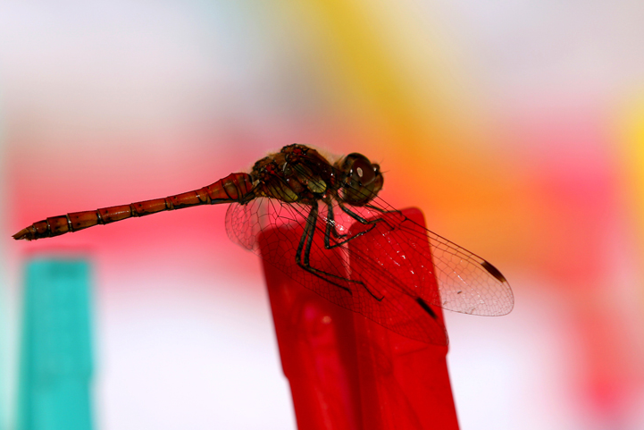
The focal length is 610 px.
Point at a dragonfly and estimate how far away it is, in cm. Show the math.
Position in the image: (330, 240)
Endpoints: (34, 223), (513, 294)
Span in pixels = √((513 - 34)² + (294 - 223)²) = 484 px
True span ≈ 5.4 cm
Distance = focal length · true span / span in pixels = 610 · 5.4 / 484 = 6.8 cm
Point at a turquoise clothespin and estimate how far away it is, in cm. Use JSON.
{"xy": [56, 371], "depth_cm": 7.8}
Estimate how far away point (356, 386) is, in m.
0.06
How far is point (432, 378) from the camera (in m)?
0.06
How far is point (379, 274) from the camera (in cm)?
6.2
